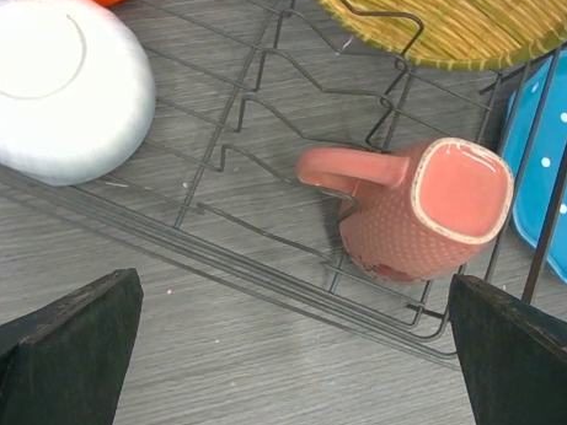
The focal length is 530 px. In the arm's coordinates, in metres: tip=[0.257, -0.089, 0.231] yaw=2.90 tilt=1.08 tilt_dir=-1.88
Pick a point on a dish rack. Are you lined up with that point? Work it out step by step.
Dish rack: pixel (188, 236)
Going straight down, the gripper lands at: (250, 309)
Offset right in the picture ≈ -0.043 m
Offset up in the picture ≈ 0.048 m
Picture right, in the arm's axes = (cos(yaw), sin(yaw)) = (cos(2.90), sin(2.90)) = (-0.971, 0.239)
Picture up, in the arm's axes = (-sin(yaw), cos(yaw)) = (-0.239, -0.971)
Move = offset right × picture right + offset up × picture up = -0.043 × (-0.971, 0.239) + 0.048 × (-0.239, -0.971) = (0.030, -0.057) m
Target = tip + move = (0.257, -0.089) + (0.030, -0.057) = (0.287, -0.146) m
Distance to move = √(0.030² + (-0.057)²) = 0.064 m
Lined up (within 0.02 m)? 0.064 ≥ 0.02, so no
